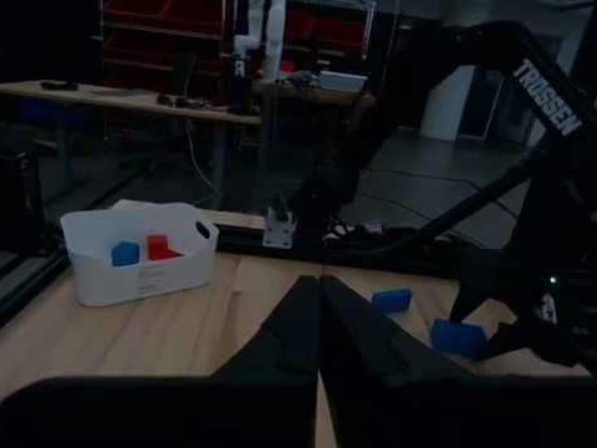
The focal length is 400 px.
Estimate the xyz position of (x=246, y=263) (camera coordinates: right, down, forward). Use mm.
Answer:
(-86, 65, 666)

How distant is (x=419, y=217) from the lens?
3449mm

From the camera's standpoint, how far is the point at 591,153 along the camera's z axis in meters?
0.396

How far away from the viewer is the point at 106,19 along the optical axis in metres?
3.334

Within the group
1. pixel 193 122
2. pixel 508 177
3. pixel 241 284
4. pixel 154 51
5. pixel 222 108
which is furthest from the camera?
pixel 154 51

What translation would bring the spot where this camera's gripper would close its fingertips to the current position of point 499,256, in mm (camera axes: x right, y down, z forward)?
(227, 18, 365)

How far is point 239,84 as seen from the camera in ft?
8.648

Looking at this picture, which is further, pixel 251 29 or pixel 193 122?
pixel 193 122

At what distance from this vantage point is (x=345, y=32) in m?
3.870

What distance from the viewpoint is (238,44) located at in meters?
2.430

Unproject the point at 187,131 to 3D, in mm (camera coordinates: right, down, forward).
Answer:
(-867, -720, 3106)

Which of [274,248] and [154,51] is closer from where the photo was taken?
[274,248]

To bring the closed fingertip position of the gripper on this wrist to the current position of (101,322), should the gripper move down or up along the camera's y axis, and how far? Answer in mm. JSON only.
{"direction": "down", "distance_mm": 101}

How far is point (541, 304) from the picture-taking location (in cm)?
46.3

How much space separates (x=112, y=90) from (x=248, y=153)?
48.71 inches

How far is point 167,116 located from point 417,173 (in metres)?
3.081

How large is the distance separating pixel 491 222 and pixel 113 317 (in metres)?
3.635

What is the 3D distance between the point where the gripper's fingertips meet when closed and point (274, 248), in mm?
586

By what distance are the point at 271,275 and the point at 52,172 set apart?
3.260 m

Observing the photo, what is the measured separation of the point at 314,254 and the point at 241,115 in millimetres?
2125

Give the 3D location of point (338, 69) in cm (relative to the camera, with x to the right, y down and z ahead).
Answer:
(26.3, -101.4, 265.0)

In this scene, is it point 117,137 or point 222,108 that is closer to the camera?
point 222,108

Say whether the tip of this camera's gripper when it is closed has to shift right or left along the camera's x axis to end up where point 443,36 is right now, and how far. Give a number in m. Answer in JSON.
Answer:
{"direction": "right", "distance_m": 0.161}

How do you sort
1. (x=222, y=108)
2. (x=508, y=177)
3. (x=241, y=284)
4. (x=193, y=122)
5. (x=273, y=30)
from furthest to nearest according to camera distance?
(x=193, y=122), (x=222, y=108), (x=273, y=30), (x=508, y=177), (x=241, y=284)

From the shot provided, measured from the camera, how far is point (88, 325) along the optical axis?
472mm

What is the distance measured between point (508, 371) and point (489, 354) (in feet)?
0.127

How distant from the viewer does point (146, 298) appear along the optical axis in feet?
1.761
